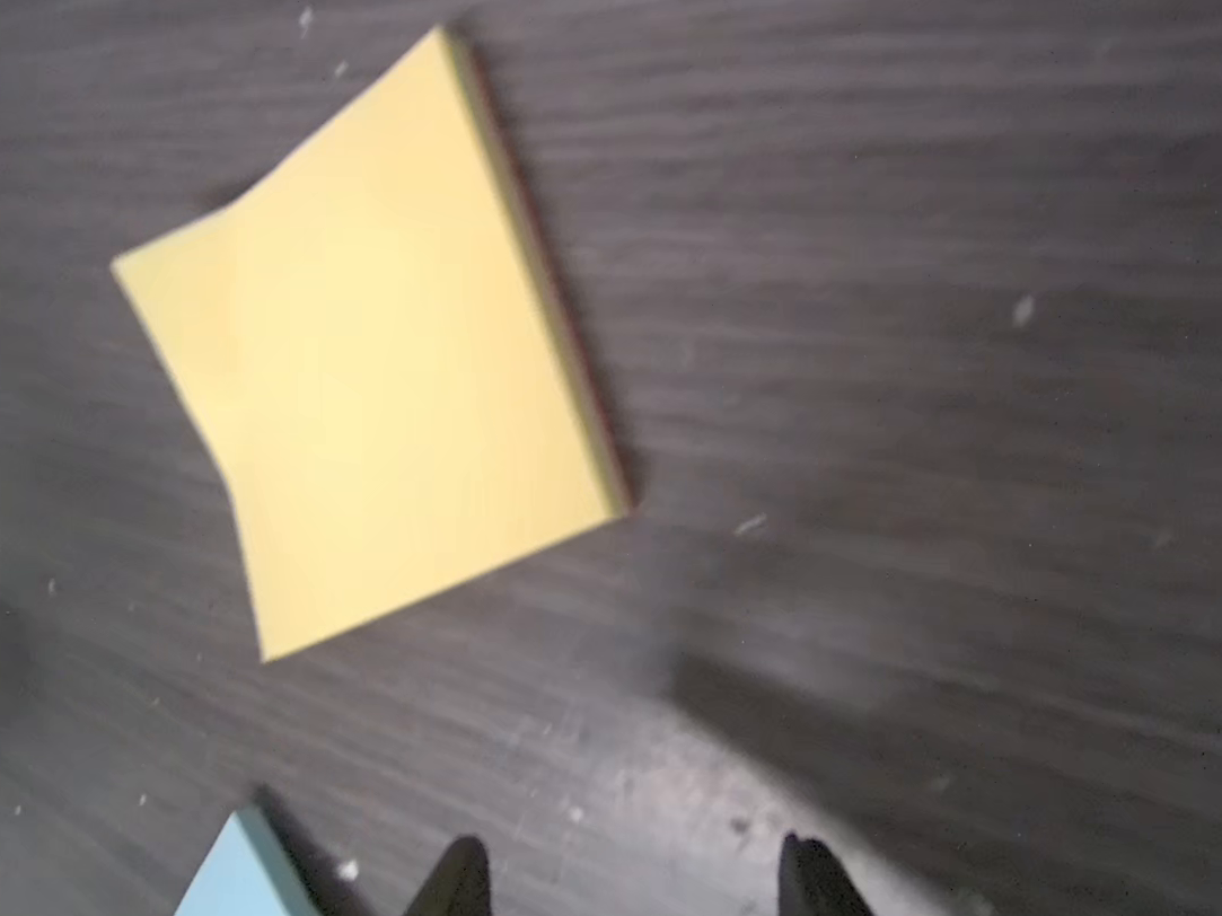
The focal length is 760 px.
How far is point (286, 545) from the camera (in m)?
0.138
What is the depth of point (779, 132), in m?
0.100
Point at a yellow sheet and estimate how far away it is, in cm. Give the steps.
Position in the image: (352, 319)
Edge pixels: (289, 157), (453, 584)
Apparent span = √((453 - 289)² + (584 - 157)²) = 457 px
Physical span ≈ 7.3 cm
Depth = focal length · physical span / apparent span = 760 · 7.3 / 457 = 12.1 cm
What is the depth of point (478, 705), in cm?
13.4
